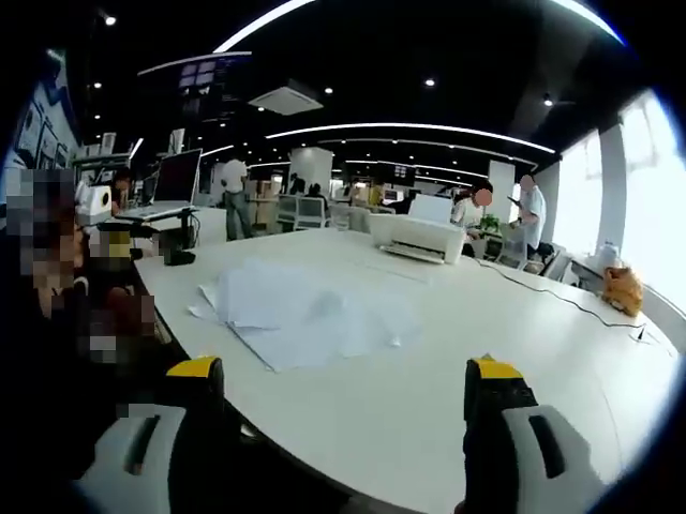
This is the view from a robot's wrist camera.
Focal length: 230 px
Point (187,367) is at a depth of 0.072 m.
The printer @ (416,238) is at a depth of 0.927 m.
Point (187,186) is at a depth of 0.718 m.
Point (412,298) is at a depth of 0.501 m.
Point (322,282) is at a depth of 0.544 m.
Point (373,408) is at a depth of 0.205 m.
